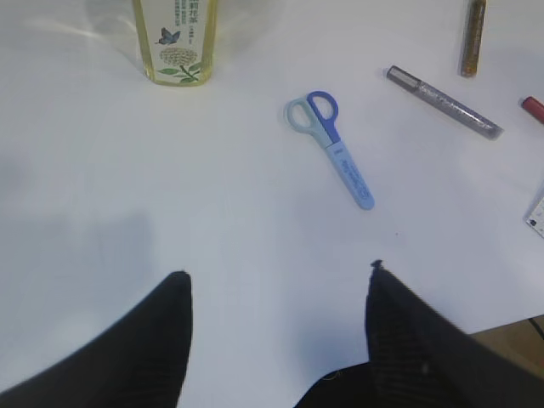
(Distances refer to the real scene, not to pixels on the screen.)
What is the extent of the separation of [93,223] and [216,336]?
5.20 inches

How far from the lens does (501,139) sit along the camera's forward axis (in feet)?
1.420

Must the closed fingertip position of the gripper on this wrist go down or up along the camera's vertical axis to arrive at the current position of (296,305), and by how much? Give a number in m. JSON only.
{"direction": "down", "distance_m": 0.064}

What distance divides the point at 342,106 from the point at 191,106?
0.144 meters

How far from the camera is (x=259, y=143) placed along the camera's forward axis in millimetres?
379

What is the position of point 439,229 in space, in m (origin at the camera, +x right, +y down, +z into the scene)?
(0.156, 0.037, 0.392)

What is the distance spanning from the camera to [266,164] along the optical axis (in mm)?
375

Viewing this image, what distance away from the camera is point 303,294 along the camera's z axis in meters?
0.351

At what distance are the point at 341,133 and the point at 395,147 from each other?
0.183 ft

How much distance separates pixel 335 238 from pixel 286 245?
4.5cm

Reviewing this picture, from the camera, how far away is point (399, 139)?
0.409m

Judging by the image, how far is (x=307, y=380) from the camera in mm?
334

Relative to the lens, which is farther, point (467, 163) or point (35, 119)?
point (467, 163)

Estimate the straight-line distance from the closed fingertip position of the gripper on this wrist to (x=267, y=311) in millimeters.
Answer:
231

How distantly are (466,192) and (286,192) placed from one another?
7.06 inches

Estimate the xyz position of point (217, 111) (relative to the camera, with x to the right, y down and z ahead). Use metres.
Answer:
(-0.050, -0.071, 0.379)

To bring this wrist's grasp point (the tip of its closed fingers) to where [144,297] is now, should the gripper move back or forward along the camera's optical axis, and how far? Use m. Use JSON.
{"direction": "forward", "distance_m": 0.206}

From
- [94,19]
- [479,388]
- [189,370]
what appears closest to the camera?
[479,388]

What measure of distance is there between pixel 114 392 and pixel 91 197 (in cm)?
29.9

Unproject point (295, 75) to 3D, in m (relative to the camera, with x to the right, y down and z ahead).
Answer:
(0.022, -0.111, 0.406)

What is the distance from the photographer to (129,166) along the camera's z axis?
35.1cm

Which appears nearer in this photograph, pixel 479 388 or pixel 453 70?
pixel 479 388

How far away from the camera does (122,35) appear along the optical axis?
0.381 meters

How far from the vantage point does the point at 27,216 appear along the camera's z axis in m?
0.325

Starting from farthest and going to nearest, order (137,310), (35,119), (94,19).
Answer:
(94,19) → (35,119) → (137,310)

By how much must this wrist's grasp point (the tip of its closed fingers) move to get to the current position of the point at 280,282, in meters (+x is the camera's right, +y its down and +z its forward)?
(0.004, 0.046, 0.229)

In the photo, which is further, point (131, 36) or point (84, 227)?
point (131, 36)
